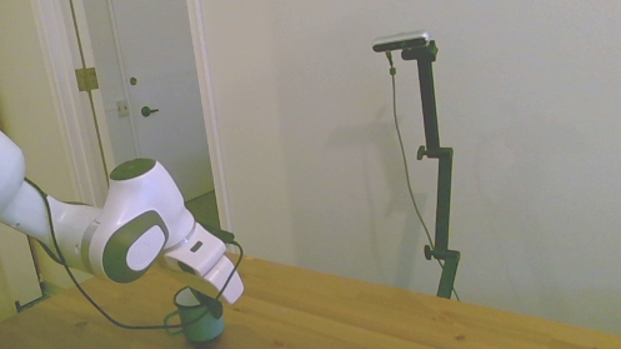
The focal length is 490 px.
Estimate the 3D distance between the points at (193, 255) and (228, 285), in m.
0.073
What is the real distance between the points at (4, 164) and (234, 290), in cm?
39.4
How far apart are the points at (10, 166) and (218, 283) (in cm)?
35.0
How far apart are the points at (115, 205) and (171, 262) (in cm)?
13.8
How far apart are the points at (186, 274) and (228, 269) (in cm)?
9.4
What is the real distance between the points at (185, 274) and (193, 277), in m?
0.021
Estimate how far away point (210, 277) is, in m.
0.742
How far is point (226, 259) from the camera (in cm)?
76.1
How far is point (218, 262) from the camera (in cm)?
75.7
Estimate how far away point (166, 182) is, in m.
0.712
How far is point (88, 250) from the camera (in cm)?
66.6
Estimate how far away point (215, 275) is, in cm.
74.5
